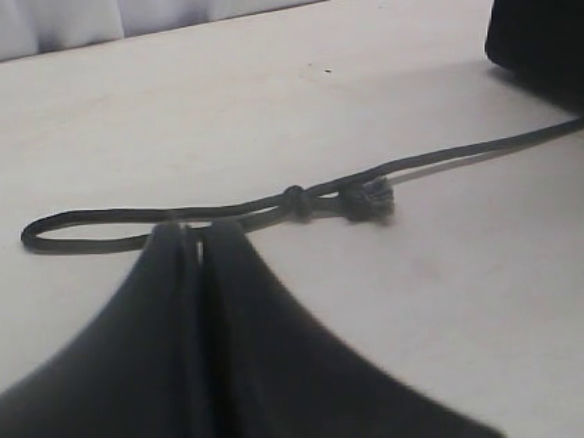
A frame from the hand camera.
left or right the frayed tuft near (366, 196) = right
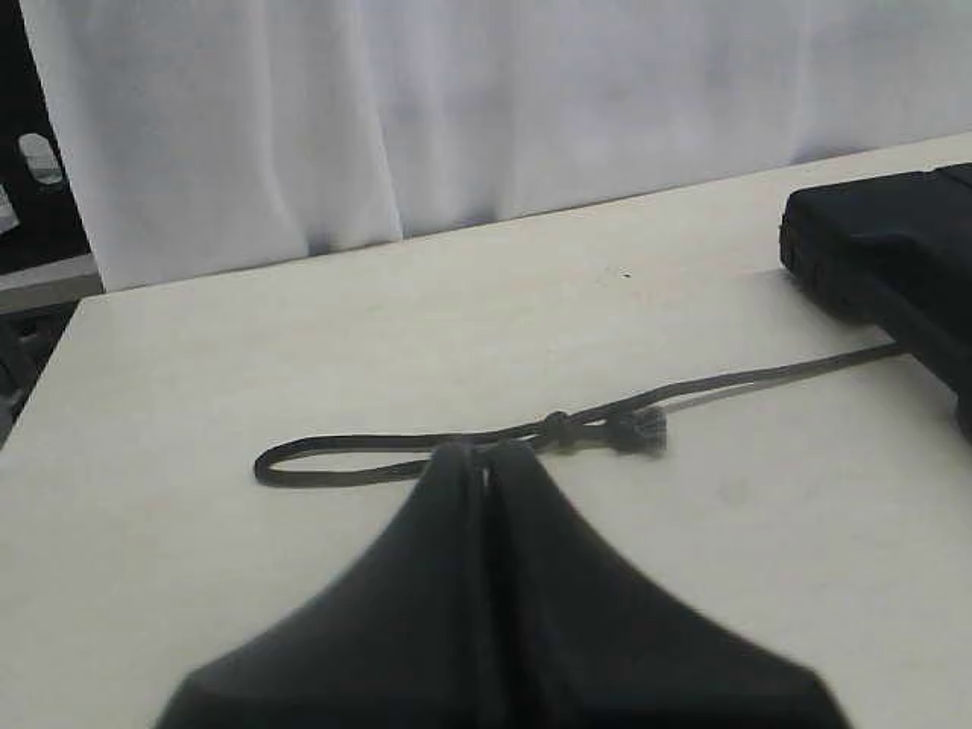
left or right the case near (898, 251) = right
